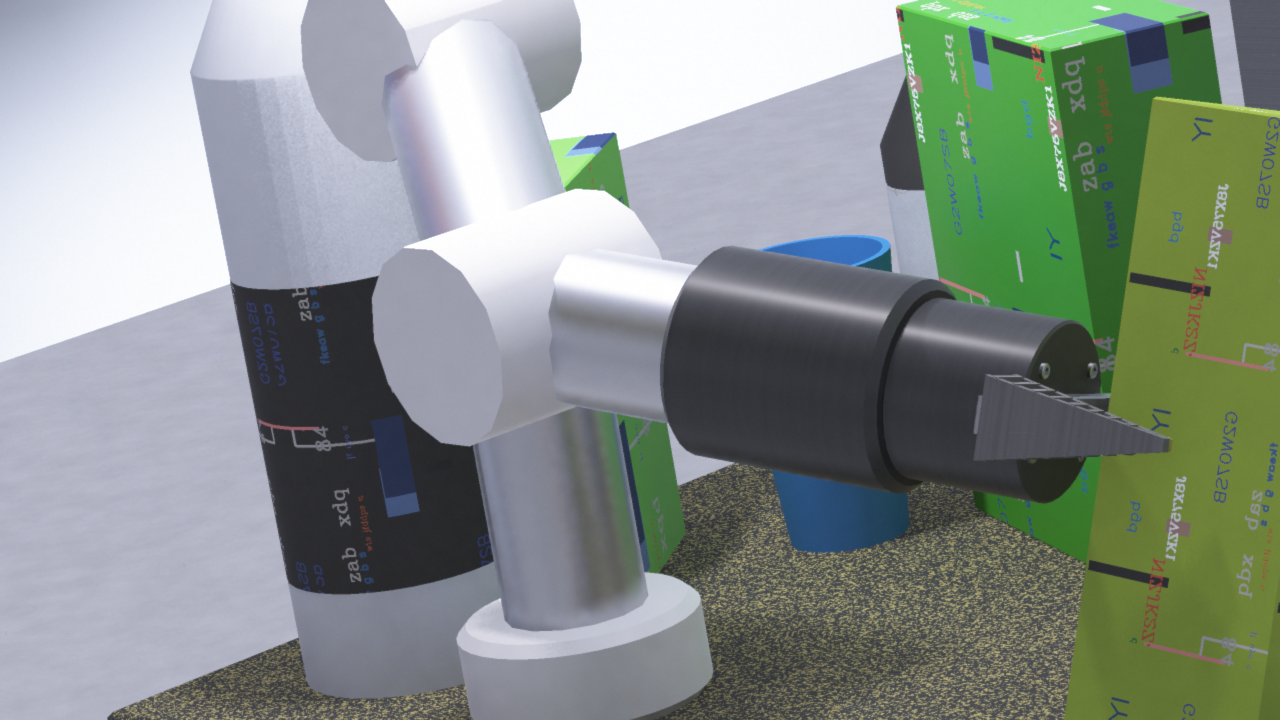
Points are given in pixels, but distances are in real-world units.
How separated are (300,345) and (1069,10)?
0.995ft

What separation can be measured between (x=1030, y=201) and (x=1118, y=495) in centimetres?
34.4

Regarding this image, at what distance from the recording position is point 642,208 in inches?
282.26

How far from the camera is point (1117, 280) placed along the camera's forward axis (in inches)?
74.81

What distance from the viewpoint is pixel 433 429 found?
68.01 inches

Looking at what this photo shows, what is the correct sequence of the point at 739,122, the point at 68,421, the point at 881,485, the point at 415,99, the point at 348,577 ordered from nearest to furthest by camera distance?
the point at 881,485, the point at 415,99, the point at 348,577, the point at 68,421, the point at 739,122

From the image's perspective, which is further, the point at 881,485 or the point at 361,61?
the point at 361,61

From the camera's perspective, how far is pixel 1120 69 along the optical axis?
74.28 inches

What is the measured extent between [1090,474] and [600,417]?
0.631 feet

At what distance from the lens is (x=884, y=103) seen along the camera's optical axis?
7.58 meters

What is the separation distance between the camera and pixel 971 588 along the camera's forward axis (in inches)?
77.05

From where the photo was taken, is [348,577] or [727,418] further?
[348,577]

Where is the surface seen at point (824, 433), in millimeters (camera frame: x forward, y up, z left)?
(1646, -23, -57)

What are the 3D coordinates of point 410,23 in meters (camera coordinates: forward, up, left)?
(1.815, 0.114, 0.078)

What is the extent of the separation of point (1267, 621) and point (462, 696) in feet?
1.48

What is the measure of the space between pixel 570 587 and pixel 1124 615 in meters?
0.32

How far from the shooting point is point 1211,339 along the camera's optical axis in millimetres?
1576

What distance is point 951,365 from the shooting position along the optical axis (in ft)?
5.34

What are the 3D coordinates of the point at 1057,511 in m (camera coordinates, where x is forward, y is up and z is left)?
(1.976, -0.056, -0.154)

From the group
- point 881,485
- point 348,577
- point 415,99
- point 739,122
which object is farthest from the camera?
point 739,122

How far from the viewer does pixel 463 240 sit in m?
1.71

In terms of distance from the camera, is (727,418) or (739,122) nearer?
(727,418)

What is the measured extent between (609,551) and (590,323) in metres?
0.19
